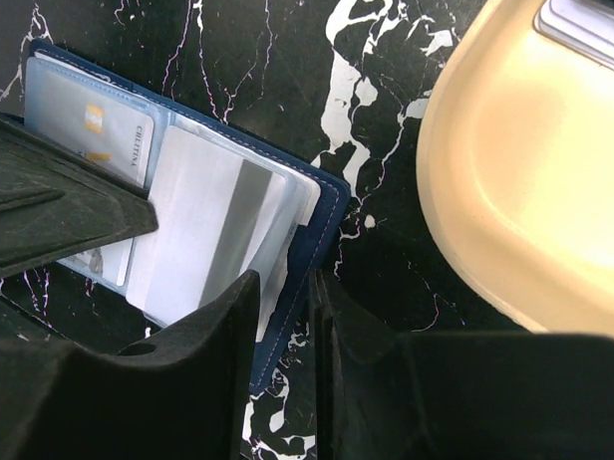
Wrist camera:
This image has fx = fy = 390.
Question: I'd like to know how much farther point [244, 232] is than point [302, 37] from where the camera is. (in inches)
Answer: 0.9

Question: Which is closer to the camera if you compare point [62, 345] and point [496, 42]?
Answer: point [62, 345]

Question: Could you check if point [337, 207] is closer to the camera than 13 in? Yes or no?
Answer: yes

Question: How far away does point [277, 46] sit from the point where this was shot? (in inches)
Answer: 5.3

Question: Is it more than 6.6 in from the camera to point [50, 291]? Yes or no?
Answer: yes

